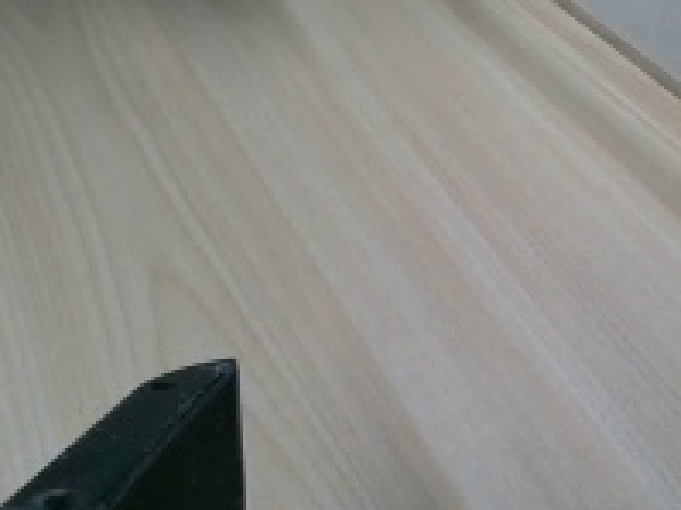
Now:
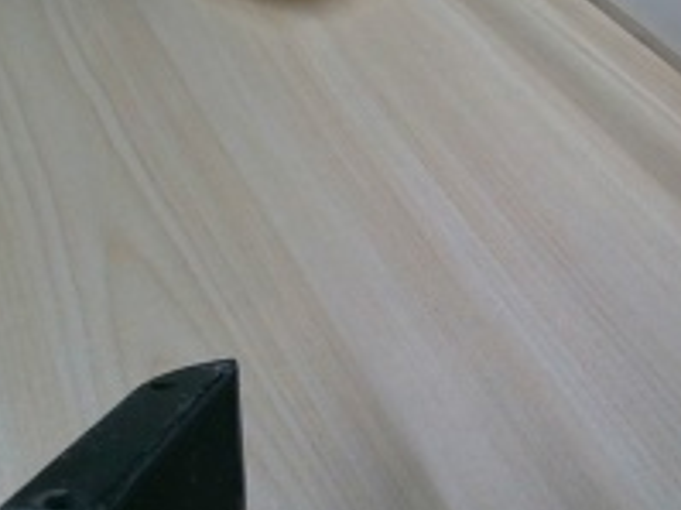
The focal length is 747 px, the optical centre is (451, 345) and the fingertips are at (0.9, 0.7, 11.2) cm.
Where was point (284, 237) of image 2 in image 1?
[321, 269]
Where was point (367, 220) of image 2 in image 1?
[401, 253]
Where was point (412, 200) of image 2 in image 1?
[443, 233]
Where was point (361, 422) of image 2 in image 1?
[399, 445]
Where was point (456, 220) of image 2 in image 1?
[486, 253]
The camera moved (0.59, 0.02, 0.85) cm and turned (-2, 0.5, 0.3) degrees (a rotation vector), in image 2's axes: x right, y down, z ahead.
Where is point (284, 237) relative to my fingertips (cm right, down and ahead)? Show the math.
Match in image 1: (321, 269)
Lens distortion: small
Corrected for the turn = (321, 269) rotated by (2, -0.5, -0.3) degrees = (313, 243)
Disparity in x = 313 - 284 = 29 px
Pixels from centre = 313 - 451 = -138 px
Depth = (focal length · move right - pixels from centre · move ahead) / disparity = (747 · 0.59 - (-138) · 0.85) / 29 = (440.73 - (-117.3)) / 29 = 558.03 / 29 = 19.2 cm
Right of the camera = (x - centre x) · depth / focal length = (284 - 451) · 19.2 / 747 = -4.3 cm
Down from the camera = (y - centre y) · depth / focal length = (237 - 345) · 19.2 / 747 = -2.8 cm
From the fingertips = (right, down, depth) - fingertips = (-4.3, -2.8, 19.2) - (0.9, 0.7, 11.2) = (-5.2, -3.5, 8.0) cm
Would the fingertips close on that exact spot? no
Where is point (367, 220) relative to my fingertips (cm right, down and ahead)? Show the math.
Match in image 1: (401, 253)
Lens distortion: small
Corrected for the turn = (401, 253) rotated by (2, -0.5, -0.3) degrees = (394, 227)
Disparity in x = 394 - 367 = 27 px
Pixels from centre = 394 - 451 = -57 px
Depth = (focal length · move right - pixels from centre · move ahead) / disparity = (747 · 0.59 - (-57) · 0.85) / 27 = (440.73 - (-48.45)) / 27 = 489.18 / 27 = 18.1 cm
Right of the camera = (x - centre x) · depth / focal length = (367 - 451) · 18.1 / 747 = -2.0 cm
Down from the camera = (y - centre y) · depth / focal length = (220 - 345) · 18.1 / 747 = -3.0 cm
From the fingertips = (right, down, depth) - fingertips = (-2.0, -3.0, 18.1) - (0.9, 0.7, 11.2) = (-2.9, -3.7, 6.9) cm
Would the fingertips close on that exact spot? no
